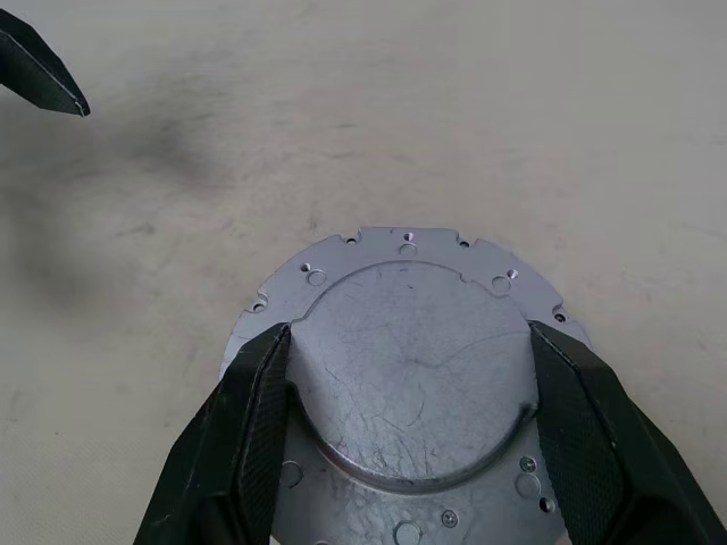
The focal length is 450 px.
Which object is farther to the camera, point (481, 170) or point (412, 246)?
point (481, 170)

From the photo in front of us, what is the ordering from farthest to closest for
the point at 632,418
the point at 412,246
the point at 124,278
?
1. the point at 124,278
2. the point at 412,246
3. the point at 632,418

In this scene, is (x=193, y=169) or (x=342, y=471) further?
(x=193, y=169)

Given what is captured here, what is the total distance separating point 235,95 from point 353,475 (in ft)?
0.657

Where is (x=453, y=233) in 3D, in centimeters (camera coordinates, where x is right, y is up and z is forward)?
(2.6, 1.1, 12.2)

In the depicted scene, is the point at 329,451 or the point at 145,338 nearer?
the point at 329,451

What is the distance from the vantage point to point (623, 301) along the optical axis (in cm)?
13.7

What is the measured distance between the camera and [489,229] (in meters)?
0.159

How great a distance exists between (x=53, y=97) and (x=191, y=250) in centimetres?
6.8

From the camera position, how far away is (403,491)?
0.281 ft

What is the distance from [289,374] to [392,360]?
0.023m

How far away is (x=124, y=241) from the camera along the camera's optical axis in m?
0.178

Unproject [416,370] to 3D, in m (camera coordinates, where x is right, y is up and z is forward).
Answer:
(0.013, -0.021, 0.098)

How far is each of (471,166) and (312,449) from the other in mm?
129

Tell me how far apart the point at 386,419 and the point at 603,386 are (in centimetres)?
4.1

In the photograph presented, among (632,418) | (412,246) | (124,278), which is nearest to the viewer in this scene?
(632,418)

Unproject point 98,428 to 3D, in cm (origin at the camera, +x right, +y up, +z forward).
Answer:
(-7.6, -4.6, 13.0)

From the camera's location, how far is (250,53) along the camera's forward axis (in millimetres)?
246

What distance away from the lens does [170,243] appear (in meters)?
0.174

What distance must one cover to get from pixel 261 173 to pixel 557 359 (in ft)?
0.480

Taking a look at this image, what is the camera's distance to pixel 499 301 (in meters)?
0.107

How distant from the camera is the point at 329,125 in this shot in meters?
0.207

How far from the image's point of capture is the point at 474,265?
0.377 feet
